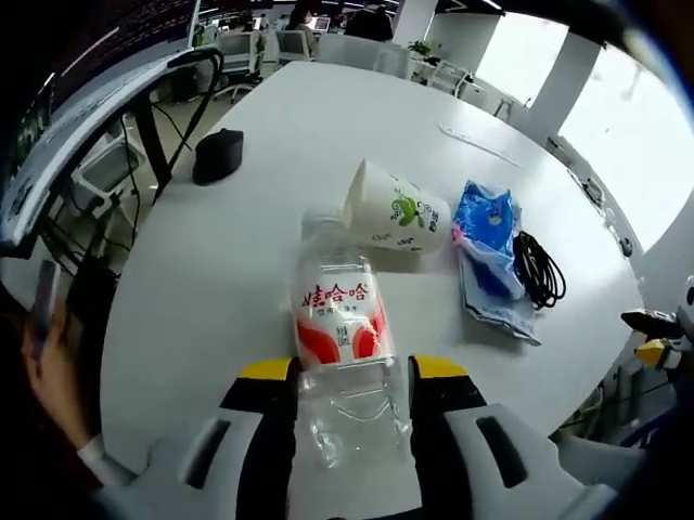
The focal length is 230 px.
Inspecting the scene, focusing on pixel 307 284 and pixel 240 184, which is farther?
pixel 240 184

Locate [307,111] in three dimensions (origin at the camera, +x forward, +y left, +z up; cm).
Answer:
(35.0, 8.5, 26.8)

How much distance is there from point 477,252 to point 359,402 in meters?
0.160

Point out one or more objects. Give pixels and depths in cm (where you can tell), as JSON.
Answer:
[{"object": "clear water bottle", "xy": [338, 347]}, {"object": "black cable coil", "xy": [539, 271]}, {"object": "blue packet", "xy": [485, 222], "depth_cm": 23.2}, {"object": "grey-blue pouch", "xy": [497, 309], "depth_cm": 18.0}, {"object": "thin white strip", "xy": [483, 148], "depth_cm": 44.8}, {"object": "round white table", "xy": [271, 119], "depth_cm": 31.0}]

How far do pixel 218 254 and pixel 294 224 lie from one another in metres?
0.074

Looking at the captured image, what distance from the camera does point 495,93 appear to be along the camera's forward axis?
2.480 meters

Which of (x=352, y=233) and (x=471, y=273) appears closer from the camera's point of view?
(x=352, y=233)

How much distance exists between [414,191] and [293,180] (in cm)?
13.4

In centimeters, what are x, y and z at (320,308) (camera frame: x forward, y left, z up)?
(11.0, 1.6, -2.5)

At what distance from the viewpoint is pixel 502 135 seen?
63.3 centimetres

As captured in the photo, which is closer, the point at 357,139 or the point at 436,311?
the point at 436,311

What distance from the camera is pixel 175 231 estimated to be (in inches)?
6.69

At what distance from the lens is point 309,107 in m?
0.360

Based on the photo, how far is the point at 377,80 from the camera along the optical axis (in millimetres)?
618

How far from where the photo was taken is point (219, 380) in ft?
0.394

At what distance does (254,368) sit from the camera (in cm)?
8.6

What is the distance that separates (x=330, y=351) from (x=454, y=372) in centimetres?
5.6

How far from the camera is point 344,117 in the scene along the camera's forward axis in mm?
356
